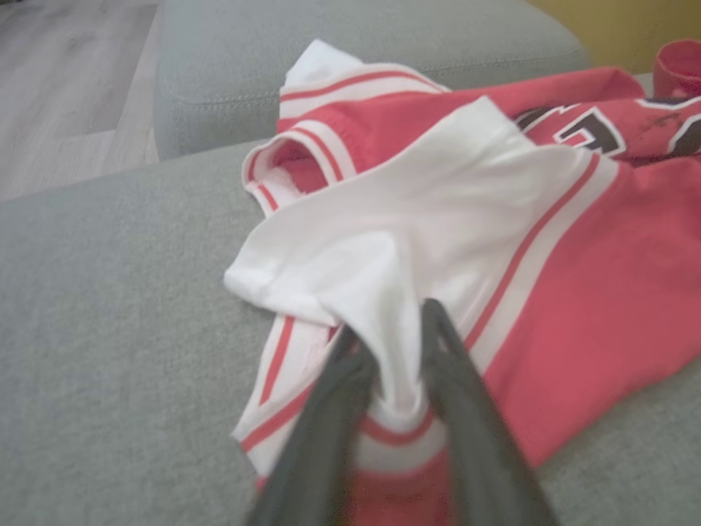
From where the picture was taken, point (12, 358) is about 5.6 inches away.
The distance from the camera to point (167, 70) minus the distance to point (456, 192) comes out to 11.3 inches.
The actual distance between point (313, 183) and point (617, 277) is close to 5.2 inches.
The real-world distance between point (167, 70) and point (41, 175) is approximately 28.0 inches.
Of point (617, 277) and point (313, 183), the camera is closer to point (617, 277).
The vector from point (197, 98) to point (12, 358) has a length of 11.7 inches.
The distance from the camera to point (41, 175) is 34.7 inches.
